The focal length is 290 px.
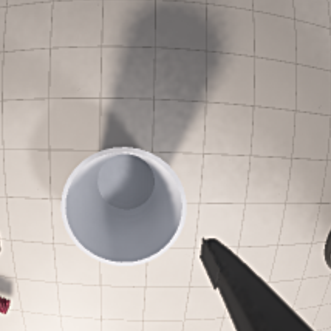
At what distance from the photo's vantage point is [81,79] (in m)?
0.25

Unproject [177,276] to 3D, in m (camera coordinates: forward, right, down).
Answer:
(0.298, 0.014, 0.117)

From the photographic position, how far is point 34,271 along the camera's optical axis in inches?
11.03

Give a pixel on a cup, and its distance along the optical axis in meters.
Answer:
[124,206], 0.273 meters

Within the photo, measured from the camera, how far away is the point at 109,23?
24.5cm

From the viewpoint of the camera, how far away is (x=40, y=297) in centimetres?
28.7

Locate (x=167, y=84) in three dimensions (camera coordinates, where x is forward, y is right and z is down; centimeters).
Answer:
(26.2, 0.3, -7.4)

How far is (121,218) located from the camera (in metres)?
0.26

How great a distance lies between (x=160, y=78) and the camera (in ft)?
0.85

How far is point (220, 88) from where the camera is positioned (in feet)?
0.88

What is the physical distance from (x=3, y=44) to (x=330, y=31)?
0.34 metres

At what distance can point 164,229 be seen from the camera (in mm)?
214
